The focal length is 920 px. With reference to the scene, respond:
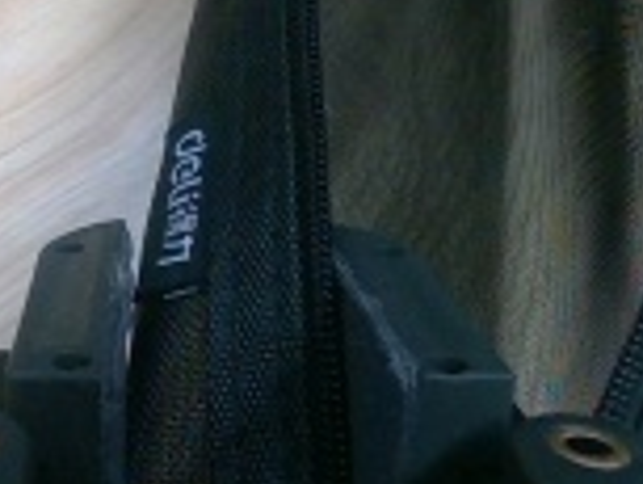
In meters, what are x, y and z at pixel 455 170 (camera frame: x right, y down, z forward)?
(0.026, -0.014, 0.194)

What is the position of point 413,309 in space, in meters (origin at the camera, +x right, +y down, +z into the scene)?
(0.008, 0.006, 0.090)

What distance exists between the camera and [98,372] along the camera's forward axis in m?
0.075

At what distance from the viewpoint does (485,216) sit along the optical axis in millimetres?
189

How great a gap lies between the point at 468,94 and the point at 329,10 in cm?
3.6

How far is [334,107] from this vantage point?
0.197 metres

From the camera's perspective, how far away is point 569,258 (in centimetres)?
18.6

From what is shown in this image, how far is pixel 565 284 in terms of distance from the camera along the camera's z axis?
7.20 inches

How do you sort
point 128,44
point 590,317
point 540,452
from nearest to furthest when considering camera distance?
1. point 540,452
2. point 590,317
3. point 128,44

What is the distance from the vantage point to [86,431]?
75 millimetres

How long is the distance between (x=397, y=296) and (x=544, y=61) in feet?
0.441

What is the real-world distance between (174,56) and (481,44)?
6.8cm

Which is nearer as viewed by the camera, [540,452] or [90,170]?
[540,452]

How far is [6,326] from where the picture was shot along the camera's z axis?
158 millimetres

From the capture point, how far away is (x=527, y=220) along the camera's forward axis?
18.9 cm

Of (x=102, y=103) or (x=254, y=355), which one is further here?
(x=102, y=103)

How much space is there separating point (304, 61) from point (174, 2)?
0.109m

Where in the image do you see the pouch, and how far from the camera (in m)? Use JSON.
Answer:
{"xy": [502, 82], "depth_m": 0.208}
